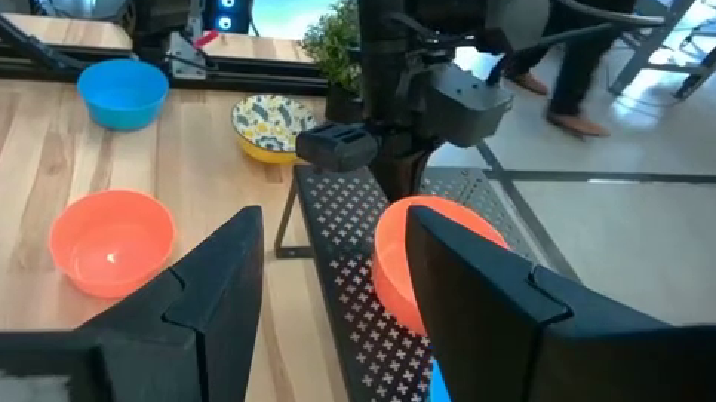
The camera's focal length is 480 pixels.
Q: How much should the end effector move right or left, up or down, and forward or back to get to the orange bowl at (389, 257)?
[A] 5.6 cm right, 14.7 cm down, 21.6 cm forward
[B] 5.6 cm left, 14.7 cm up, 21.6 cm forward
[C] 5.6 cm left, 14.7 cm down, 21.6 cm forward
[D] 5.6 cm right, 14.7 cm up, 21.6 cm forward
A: A
